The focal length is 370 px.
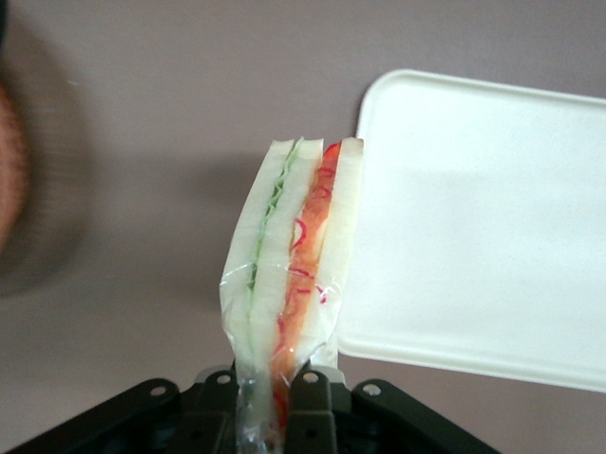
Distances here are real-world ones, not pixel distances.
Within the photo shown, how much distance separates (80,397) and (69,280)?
14.3 centimetres

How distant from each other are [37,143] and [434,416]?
384 mm

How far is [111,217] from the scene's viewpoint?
347 mm

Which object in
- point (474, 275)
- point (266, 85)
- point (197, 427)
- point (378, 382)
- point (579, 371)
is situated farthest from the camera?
point (579, 371)

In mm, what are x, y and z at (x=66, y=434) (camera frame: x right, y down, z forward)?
(-59, 50, 91)

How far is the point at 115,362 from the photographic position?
39.2cm

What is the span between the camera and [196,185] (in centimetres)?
33.6

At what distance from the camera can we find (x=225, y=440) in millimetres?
88

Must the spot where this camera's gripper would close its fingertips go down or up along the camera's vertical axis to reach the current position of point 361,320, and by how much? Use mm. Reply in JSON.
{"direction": "down", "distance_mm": 35}

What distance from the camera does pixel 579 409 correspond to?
38.2 centimetres

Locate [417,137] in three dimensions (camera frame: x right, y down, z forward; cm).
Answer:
(9.6, -8.1, 31.5)

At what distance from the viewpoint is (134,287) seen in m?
0.37

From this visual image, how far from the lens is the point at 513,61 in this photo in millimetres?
297

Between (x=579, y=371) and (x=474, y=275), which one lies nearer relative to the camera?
(x=474, y=275)

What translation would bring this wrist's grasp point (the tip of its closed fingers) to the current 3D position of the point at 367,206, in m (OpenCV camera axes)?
(0.068, -0.075, 0.168)

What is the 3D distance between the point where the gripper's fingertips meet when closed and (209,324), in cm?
23.2

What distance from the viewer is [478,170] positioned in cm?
32.1

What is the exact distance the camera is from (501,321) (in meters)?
0.36

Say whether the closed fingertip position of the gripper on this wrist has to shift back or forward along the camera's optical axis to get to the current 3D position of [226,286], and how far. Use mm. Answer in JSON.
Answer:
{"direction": "back", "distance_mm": 27}

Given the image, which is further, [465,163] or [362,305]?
[362,305]

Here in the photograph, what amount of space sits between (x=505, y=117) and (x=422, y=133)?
7.0cm

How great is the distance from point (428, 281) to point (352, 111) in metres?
0.17

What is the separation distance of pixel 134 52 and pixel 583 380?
20.77 inches

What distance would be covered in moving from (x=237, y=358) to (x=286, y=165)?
0.284 feet

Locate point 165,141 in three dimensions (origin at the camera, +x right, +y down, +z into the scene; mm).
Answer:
(-125, -81, 326)

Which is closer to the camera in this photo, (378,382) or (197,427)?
(197,427)

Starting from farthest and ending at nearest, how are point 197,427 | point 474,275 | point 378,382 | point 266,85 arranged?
point 474,275 → point 266,85 → point 378,382 → point 197,427
